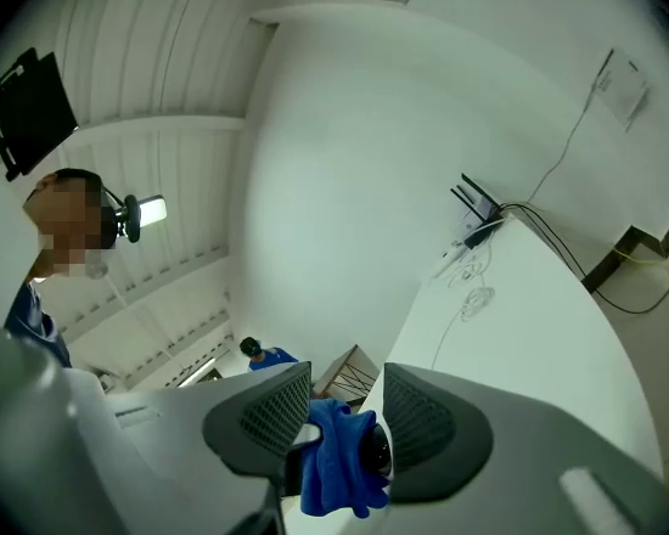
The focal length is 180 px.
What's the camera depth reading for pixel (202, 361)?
Maybe 371 cm.
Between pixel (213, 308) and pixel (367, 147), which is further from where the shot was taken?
Pixel (213, 308) is the more distant one.
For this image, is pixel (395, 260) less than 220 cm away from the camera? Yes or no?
Yes.
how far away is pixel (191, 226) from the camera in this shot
It's 178 cm away.
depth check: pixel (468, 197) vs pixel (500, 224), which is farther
Pixel (468, 197).
